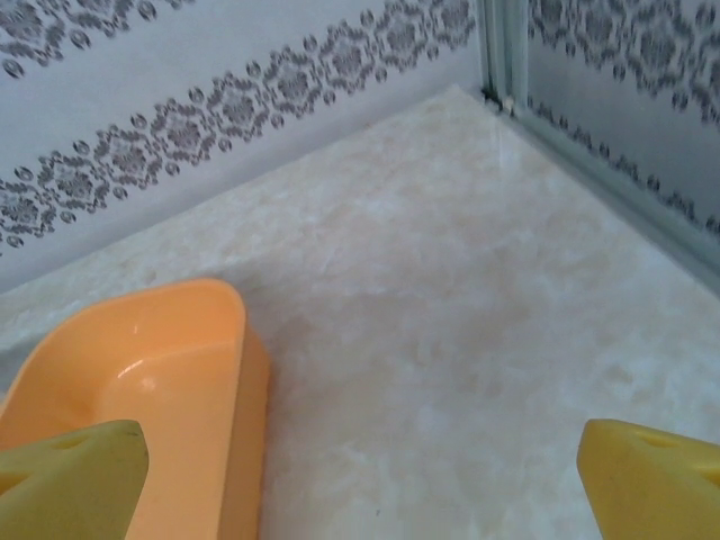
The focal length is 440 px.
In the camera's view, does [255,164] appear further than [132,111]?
Yes

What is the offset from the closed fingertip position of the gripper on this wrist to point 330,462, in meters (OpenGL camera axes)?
(-0.019, -0.077, -0.170)

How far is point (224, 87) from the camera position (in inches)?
16.58

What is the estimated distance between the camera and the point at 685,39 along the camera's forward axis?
284 mm

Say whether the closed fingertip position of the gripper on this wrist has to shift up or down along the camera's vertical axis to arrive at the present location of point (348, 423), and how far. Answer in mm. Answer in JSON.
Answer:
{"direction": "down", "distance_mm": 58}

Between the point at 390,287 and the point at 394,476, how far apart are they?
0.136 metres

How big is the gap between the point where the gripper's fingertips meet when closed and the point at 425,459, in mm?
175

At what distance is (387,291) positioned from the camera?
33.3 cm

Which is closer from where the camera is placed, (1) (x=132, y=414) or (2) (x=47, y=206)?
(1) (x=132, y=414)

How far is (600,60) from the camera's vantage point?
0.360 metres

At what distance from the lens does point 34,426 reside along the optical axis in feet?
0.933

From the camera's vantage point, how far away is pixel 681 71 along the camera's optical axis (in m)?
0.295

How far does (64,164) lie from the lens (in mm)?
420

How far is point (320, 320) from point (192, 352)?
4.02 inches

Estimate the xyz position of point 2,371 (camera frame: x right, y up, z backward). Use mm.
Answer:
(-322, -87, -395)

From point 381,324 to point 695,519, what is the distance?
10.04 inches

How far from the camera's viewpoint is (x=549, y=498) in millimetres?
221

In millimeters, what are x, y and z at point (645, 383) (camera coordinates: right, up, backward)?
(158, -60, -244)

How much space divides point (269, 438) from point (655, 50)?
1.229 ft

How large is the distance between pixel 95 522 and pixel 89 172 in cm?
44.2

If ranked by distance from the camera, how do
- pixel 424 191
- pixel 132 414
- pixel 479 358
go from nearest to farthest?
pixel 479 358
pixel 132 414
pixel 424 191

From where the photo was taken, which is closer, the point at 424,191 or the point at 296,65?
the point at 424,191

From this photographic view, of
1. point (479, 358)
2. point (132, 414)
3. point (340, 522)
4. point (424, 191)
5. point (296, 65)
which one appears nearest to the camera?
point (340, 522)

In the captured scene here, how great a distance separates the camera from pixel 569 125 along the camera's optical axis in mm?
430

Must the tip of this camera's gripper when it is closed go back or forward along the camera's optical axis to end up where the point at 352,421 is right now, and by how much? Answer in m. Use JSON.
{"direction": "forward", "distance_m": 0.183}

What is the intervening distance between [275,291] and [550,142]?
309mm

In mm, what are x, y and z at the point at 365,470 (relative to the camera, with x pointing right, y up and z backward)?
(3, -113, -255)
